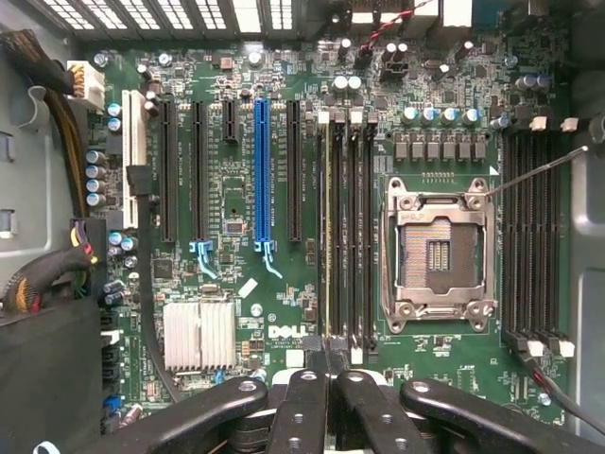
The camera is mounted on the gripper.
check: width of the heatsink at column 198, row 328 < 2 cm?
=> no
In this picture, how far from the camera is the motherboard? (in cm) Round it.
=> 25
